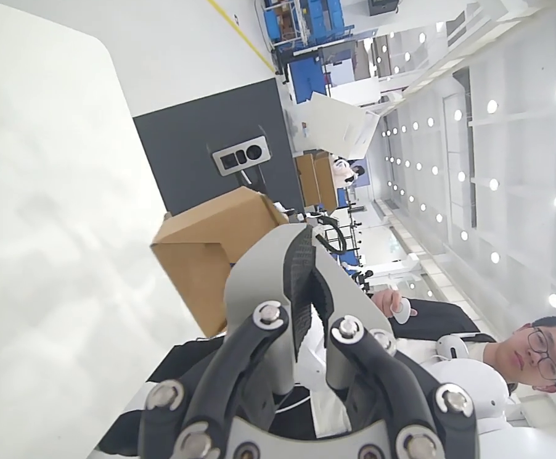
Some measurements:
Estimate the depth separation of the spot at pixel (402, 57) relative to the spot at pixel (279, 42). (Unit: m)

0.91

